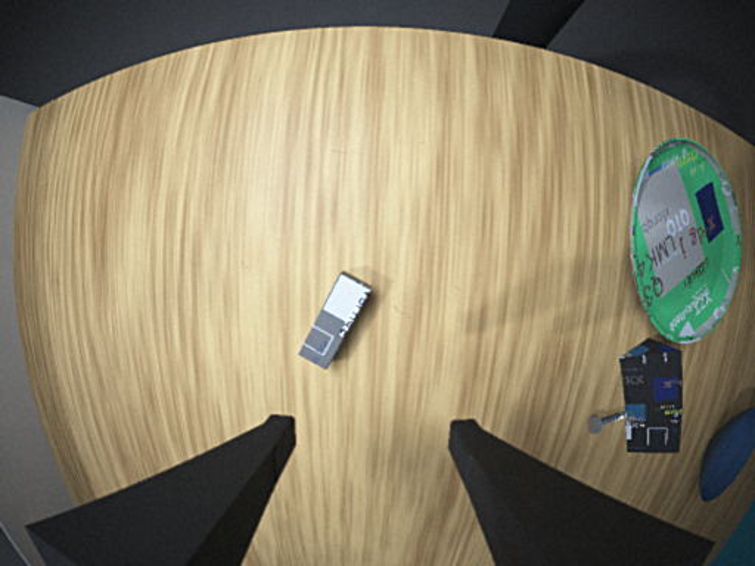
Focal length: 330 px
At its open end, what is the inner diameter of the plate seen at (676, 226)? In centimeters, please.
15.7
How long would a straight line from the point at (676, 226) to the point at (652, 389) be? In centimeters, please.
12.7
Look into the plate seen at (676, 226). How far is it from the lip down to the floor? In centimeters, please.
1.4
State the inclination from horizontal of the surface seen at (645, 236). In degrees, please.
0
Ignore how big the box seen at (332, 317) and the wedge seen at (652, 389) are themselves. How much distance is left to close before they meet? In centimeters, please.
19.1
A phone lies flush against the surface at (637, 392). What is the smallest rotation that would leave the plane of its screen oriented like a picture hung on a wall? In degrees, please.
41
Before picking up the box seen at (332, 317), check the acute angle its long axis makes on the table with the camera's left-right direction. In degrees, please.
61
